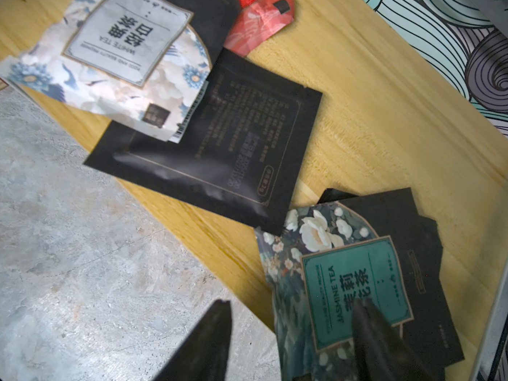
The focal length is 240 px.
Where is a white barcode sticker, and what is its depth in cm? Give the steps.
Position in the image: (176, 137)
Edges: (173, 142), (207, 85)
Apparent size = sqrt((207 - 173)**2 + (142 - 85)**2) = 66 px
Real size ~ 3.3 cm
Depth = focal length * real size / apparent size = 240 * 3.3 / 66 = 12.0 cm
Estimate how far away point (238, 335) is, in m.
0.391
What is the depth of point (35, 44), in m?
0.105
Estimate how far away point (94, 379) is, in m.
0.334
